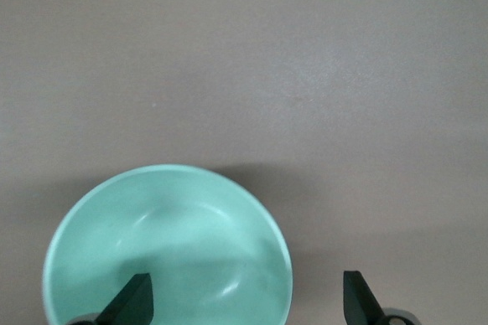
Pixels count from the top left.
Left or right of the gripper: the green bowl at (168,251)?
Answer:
left
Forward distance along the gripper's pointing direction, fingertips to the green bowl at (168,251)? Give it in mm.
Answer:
48
